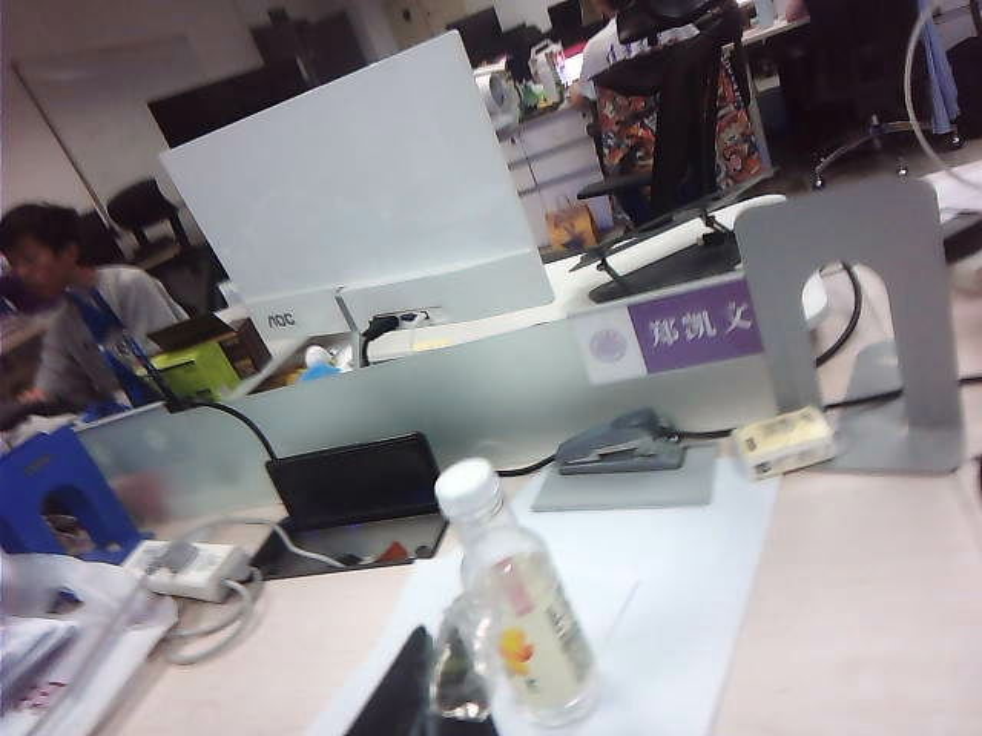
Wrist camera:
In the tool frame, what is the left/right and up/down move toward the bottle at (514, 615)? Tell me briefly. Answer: Go 14 mm right and 292 mm down.
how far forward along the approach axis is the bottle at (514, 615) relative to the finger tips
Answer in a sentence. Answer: To be level with the bottle at (514, 615), the gripper must still advance 239 mm.
